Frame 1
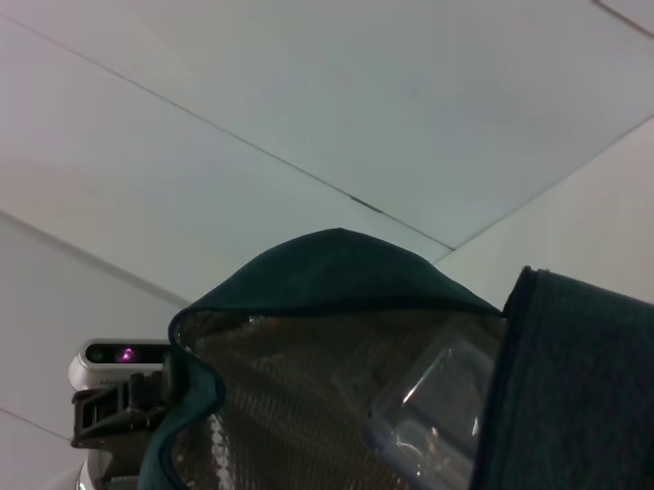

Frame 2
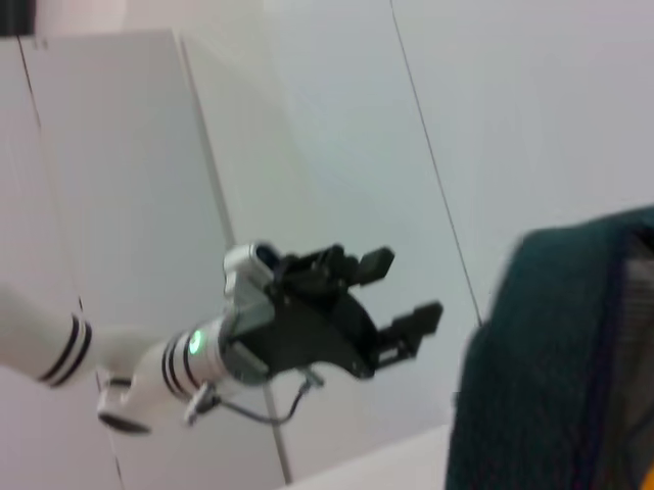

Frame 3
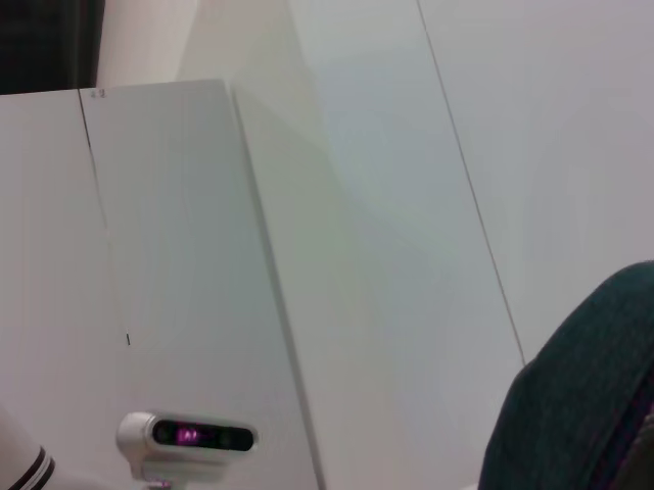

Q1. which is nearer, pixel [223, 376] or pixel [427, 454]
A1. pixel [427, 454]

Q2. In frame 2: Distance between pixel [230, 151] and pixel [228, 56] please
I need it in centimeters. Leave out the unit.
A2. 20.9

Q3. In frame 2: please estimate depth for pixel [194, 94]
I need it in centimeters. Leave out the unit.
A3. 155.1

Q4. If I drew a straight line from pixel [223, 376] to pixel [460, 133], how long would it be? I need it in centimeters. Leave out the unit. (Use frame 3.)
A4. 88.1

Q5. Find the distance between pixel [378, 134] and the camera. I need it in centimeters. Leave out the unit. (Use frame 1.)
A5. 59.5

